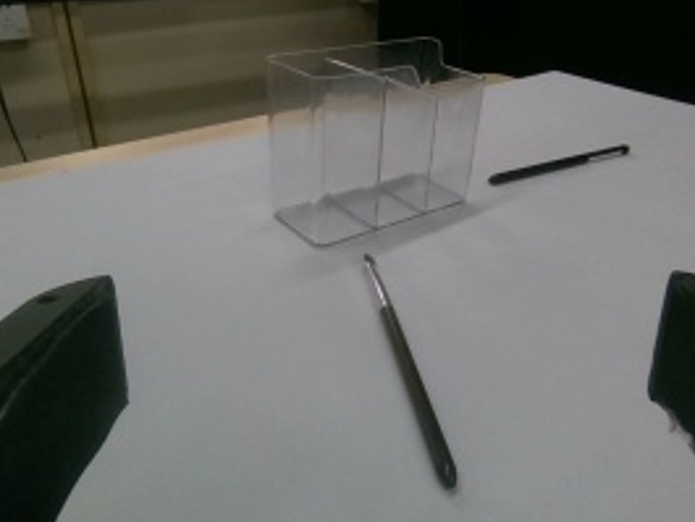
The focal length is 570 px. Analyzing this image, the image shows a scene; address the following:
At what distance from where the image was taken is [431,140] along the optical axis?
34.9 cm

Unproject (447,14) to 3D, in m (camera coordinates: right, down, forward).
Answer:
(0.256, -0.637, 1.472)

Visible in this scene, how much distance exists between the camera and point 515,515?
193 mm

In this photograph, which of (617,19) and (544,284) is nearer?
(544,284)

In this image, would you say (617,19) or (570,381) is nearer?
(570,381)

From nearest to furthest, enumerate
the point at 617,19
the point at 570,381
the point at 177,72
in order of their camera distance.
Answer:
the point at 570,381 → the point at 617,19 → the point at 177,72

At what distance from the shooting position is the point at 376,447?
216 mm

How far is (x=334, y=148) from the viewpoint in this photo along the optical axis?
308 mm

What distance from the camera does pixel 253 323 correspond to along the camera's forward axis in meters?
0.278

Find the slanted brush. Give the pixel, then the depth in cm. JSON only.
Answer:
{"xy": [405, 373], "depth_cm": 24.6}

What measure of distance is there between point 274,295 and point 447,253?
4.28 inches

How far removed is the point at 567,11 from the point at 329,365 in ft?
3.872

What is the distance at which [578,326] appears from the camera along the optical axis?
0.283m

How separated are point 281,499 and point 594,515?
0.106 metres

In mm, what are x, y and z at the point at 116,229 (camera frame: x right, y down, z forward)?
(-145, -20, 353)

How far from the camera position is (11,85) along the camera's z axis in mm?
1283

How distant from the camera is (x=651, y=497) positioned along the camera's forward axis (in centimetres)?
20.1

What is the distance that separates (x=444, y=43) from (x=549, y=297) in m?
1.358
